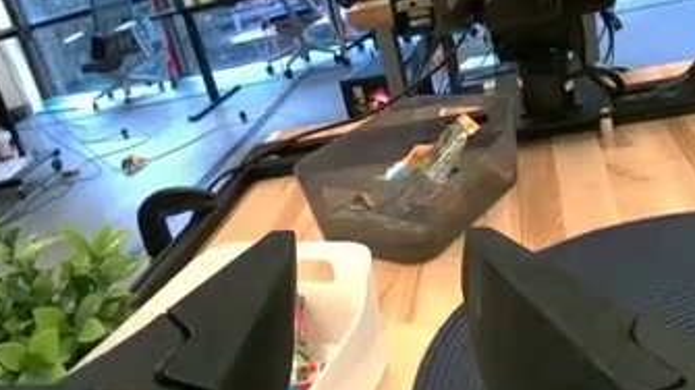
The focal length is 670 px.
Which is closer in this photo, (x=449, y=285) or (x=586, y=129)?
(x=449, y=285)

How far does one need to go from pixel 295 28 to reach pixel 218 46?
0.63 m

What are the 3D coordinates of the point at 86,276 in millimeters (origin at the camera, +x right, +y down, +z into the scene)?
(-157, 49, 402)

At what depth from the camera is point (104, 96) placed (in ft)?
17.09

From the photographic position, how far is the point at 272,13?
4657mm

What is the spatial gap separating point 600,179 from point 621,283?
0.17 metres

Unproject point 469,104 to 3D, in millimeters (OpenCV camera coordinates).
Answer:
(124, -92, 683)

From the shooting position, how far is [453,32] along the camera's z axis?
0.58 metres

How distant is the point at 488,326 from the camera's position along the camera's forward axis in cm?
9.4

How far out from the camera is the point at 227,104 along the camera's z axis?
4.61 metres

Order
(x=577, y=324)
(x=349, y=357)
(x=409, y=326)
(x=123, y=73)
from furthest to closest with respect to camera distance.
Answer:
(x=123, y=73) → (x=409, y=326) → (x=349, y=357) → (x=577, y=324)

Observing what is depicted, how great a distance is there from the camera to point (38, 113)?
17.237 ft

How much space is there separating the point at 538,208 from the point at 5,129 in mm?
4540

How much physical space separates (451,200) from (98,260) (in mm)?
291

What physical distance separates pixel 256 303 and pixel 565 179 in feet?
1.96

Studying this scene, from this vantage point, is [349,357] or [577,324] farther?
[349,357]

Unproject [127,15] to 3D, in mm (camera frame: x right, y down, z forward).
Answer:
(-1659, -1355, 4920)

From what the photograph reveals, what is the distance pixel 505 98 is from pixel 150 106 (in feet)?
15.52

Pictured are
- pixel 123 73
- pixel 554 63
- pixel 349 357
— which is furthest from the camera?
pixel 123 73

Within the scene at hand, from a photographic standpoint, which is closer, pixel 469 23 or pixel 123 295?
pixel 123 295

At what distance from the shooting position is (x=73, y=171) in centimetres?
403.0

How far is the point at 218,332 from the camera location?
7.0 centimetres

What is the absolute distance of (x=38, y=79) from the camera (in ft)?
17.04
